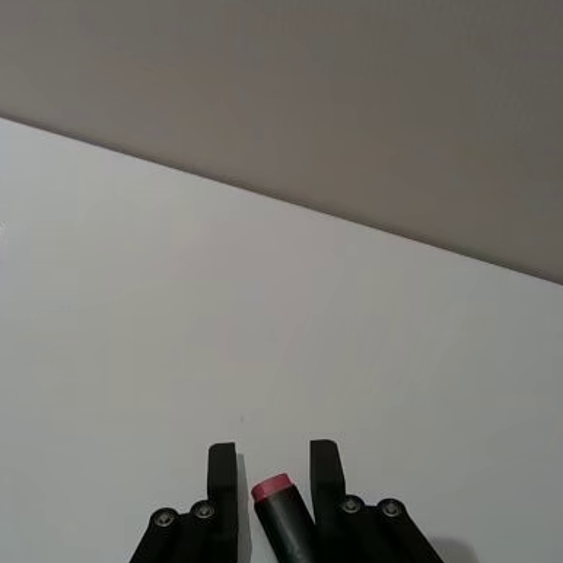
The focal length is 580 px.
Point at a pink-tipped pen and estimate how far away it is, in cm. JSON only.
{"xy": [282, 522], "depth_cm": 16.2}
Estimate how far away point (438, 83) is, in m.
0.197
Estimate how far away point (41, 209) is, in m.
0.263
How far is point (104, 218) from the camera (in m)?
0.260
